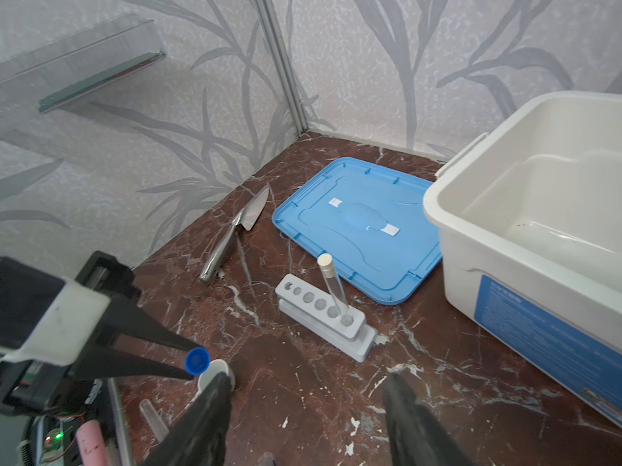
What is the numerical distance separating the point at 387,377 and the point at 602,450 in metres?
0.191

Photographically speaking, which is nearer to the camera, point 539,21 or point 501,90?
point 539,21

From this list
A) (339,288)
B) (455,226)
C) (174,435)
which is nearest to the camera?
(174,435)

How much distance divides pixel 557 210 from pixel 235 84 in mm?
739

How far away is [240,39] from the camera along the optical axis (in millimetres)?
688

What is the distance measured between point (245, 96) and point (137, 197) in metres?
0.391

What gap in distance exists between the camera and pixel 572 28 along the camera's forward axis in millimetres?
356

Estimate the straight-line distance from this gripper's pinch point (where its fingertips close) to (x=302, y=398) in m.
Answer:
0.290

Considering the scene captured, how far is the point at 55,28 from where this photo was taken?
481 millimetres

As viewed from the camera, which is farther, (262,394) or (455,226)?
(262,394)

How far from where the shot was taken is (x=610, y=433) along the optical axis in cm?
25.0

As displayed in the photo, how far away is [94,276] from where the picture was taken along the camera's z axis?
19.2cm

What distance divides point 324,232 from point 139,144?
0.498 m

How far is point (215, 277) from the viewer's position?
20.79 inches

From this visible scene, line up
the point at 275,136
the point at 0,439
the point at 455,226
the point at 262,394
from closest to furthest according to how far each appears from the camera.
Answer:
the point at 455,226, the point at 262,394, the point at 0,439, the point at 275,136

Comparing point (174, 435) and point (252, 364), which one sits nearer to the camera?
point (174, 435)

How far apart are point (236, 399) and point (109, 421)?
0.687 ft

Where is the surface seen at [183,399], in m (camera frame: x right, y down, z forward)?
(-0.190, 0.232, 0.386)

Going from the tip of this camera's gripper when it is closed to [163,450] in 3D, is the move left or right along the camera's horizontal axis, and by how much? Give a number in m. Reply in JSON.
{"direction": "left", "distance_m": 0.031}

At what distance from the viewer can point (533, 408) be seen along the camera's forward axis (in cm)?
27.4

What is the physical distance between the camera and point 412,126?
607mm

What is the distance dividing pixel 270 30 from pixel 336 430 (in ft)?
2.783

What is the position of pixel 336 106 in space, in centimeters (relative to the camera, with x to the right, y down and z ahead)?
(7.1, -33.2, 74.0)

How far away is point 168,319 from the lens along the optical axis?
1.630 feet

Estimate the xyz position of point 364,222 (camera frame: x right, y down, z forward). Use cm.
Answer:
(10.1, -1.9, 50.5)

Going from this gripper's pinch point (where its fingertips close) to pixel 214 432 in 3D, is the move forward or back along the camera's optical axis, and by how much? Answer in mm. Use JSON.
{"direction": "back", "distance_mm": 18}

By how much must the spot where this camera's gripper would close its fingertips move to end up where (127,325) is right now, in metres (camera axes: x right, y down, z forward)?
(-0.127, 0.011, 0.090)
